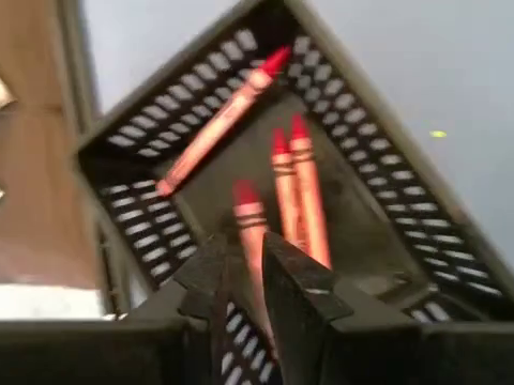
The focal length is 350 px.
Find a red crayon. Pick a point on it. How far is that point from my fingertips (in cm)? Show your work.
Where the fingertips would meet: pixel (247, 249), depth ≈ 10.9 cm
Red crayon: pixel (259, 80), depth ≈ 14.1 cm
Ahead = object depth - fingertip depth = 14.1 - 10.9 = 3.2 cm
Right of the fingertips ≈ 0.8 cm
Down from the fingertips ≈ -6.3 cm
Straight-line distance = √(ahead² + right² + down²) = √(3.2² + 0.8² + (-6.3)²) = 7.1 cm
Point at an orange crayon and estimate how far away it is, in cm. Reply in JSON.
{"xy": [302, 145], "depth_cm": 15.8}
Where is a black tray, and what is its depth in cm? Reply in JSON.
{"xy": [406, 240], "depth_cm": 15.6}
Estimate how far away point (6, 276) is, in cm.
23.1
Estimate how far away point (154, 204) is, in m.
0.17
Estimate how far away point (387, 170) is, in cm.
13.1
